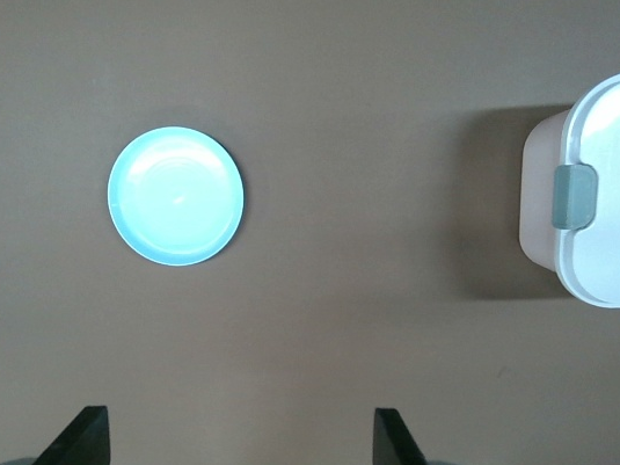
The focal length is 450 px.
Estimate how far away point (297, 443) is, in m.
0.68
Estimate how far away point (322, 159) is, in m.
0.60
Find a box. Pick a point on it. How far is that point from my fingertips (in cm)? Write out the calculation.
Where the fingertips would meet: at (240, 433), depth ≈ 16.4 cm
Box: at (589, 208), depth ≈ 44.8 cm
Forward = object depth - fingertip depth = 44.8 - 16.4 = 28.4 cm
Right of the fingertips ≈ 33.3 cm
Down from the fingertips ≈ -11.8 cm
Distance = √(forward² + right² + down²) = √(28.4² + 33.3² + (-11.8)²) = 45.3 cm
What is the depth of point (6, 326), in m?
0.66
